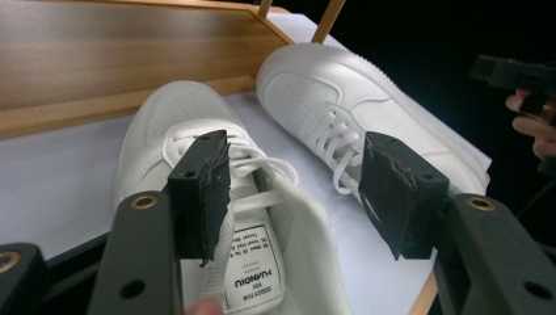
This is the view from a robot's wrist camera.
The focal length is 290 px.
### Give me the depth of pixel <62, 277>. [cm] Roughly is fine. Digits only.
7

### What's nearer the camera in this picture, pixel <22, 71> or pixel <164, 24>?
pixel <22, 71>

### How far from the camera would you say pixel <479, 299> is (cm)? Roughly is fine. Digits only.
6

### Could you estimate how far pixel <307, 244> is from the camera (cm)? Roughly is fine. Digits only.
14

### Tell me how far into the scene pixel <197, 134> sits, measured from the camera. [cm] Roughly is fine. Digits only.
18

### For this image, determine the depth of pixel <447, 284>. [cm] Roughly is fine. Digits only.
7

